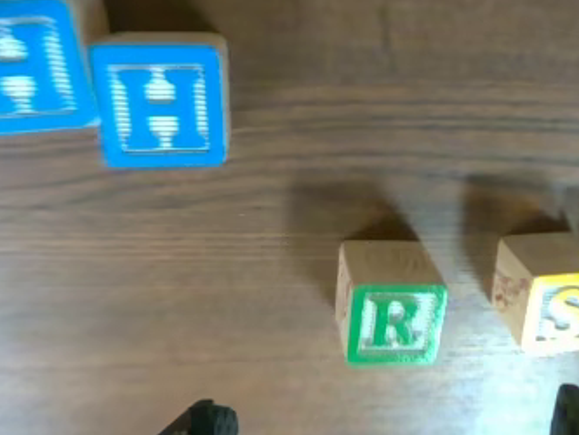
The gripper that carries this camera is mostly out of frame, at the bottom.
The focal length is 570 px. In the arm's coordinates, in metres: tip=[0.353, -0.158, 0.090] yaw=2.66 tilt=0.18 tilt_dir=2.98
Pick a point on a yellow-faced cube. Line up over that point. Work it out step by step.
Yellow-faced cube: at (555, 282)
Going straight down, the gripper lands at: (317, 206)
Error right in the image ≈ 0.075 m
Error up in the image ≈ -0.019 m
Image right, in the arm's axes = (cos(yaw), sin(yaw)) = (cos(2.66), sin(2.66)) = (-0.886, 0.463)
Image up, in the arm's axes = (-sin(yaw), cos(yaw)) = (-0.463, -0.886)
Move = error right * image right + error up * image up = 0.075 * (-0.886, 0.463) + (-0.019) * (-0.463, -0.886) = (-0.058, 0.052) m
New position = tip + move = (0.353, -0.158) + (-0.058, 0.052) = (0.295, -0.106) m
Distance to move = sqrt((-0.058)^2 + 0.052^2) = 0.078 m
Lined up to begin with (within 0.02 m)? 0.078 >= 0.02, so no
